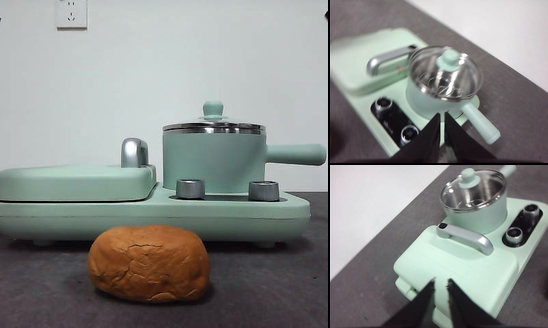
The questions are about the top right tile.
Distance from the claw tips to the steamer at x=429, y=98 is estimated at 166 mm.
